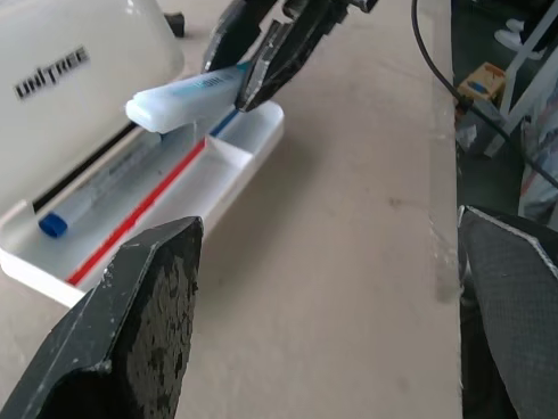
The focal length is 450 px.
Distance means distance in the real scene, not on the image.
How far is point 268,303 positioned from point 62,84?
160mm

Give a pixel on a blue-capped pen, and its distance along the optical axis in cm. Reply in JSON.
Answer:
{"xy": [99, 189], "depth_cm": 26.0}

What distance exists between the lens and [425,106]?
404 mm

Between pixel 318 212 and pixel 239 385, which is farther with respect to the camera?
pixel 318 212

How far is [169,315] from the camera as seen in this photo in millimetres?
78

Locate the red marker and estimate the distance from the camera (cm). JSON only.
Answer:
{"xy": [129, 220], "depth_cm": 25.0}

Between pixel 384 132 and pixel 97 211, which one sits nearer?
pixel 97 211

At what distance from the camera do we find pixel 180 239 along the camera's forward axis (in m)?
0.09

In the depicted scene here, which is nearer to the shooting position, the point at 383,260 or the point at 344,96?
the point at 383,260

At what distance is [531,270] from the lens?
0.239 ft

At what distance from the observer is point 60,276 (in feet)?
0.73

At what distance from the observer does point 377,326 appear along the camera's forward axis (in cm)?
24.8

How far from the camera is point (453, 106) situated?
1.358ft

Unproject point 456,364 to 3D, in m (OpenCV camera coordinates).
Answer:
(0.097, 0.086, 0.244)

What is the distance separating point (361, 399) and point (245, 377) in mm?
58

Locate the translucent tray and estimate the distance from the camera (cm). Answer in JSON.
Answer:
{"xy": [252, 150], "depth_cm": 30.8}

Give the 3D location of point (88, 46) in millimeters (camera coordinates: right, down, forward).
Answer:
(-108, -93, 256)

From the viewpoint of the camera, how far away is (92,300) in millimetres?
67

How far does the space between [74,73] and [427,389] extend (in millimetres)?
253

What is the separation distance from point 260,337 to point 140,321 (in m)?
0.17
